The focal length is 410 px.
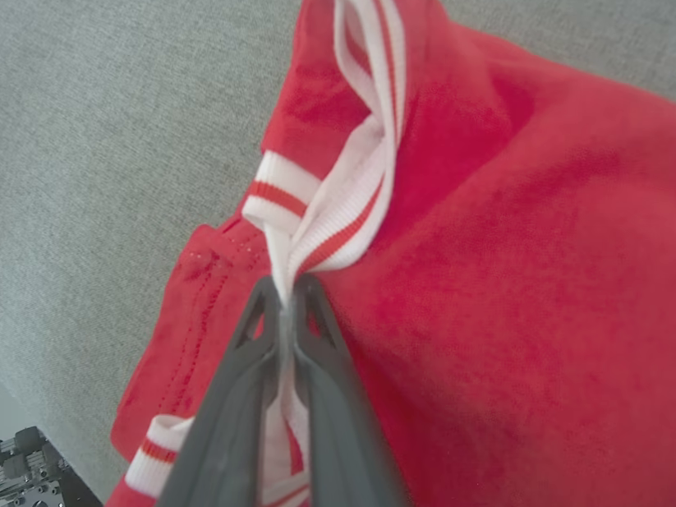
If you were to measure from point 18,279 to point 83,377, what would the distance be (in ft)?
0.204

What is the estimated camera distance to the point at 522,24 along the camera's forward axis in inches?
4.81

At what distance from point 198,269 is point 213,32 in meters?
0.095

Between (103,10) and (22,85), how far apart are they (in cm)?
5.9

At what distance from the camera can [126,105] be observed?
164mm

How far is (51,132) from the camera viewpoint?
178 millimetres

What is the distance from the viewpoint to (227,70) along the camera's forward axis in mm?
151

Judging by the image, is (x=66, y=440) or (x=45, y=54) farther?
(x=45, y=54)

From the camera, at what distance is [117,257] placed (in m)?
0.152

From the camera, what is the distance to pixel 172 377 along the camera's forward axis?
123 mm

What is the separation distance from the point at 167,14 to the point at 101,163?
68 mm

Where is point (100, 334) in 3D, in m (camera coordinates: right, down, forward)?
(-0.093, 0.031, 0.149)

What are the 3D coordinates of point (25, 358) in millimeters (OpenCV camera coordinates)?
(-135, 45, 160)

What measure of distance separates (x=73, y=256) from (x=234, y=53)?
0.106 m

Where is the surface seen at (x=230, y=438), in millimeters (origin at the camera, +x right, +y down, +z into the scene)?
(-17, 29, 61)

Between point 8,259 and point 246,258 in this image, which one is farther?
point 8,259

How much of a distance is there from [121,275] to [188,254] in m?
0.042

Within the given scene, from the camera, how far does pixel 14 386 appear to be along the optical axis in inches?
6.24

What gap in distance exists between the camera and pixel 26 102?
7.43 inches

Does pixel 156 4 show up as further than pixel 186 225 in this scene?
Yes

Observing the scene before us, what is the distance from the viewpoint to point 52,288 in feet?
0.529

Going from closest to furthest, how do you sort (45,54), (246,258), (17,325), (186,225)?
1. (246,258)
2. (186,225)
3. (17,325)
4. (45,54)

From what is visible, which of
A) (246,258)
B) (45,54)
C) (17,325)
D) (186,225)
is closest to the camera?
(246,258)
